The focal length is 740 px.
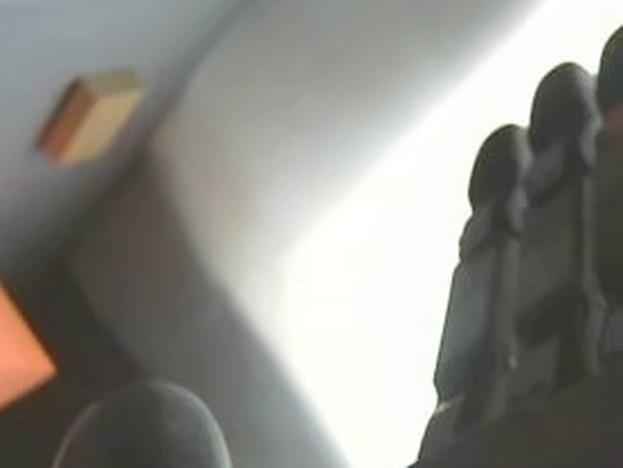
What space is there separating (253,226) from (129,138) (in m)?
0.091

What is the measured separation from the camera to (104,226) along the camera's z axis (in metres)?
0.610

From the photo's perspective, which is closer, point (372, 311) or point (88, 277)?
point (372, 311)

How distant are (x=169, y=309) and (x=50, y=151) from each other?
0.192 m

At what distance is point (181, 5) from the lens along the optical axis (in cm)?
40.0

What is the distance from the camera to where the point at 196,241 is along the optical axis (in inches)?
21.89

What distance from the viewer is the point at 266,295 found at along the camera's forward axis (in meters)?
0.544

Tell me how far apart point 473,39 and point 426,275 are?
6.04 inches

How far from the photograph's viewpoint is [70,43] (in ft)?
1.257

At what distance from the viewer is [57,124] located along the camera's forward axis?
0.439 metres

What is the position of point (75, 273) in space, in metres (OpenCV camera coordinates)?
(-0.183, 0.033, 0.665)

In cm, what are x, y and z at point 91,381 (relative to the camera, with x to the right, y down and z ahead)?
(-17.0, 11.9, 64.8)

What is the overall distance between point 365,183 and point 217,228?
128 mm

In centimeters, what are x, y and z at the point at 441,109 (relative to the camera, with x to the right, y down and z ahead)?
(7.0, -6.9, 40.6)

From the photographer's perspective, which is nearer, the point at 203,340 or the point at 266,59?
the point at 266,59

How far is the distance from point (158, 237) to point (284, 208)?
0.401 feet

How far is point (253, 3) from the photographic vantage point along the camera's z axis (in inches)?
17.15

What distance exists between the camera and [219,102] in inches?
19.07

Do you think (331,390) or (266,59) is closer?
(266,59)

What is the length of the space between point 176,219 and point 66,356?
17.7cm

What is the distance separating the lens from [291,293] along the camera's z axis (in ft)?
1.740
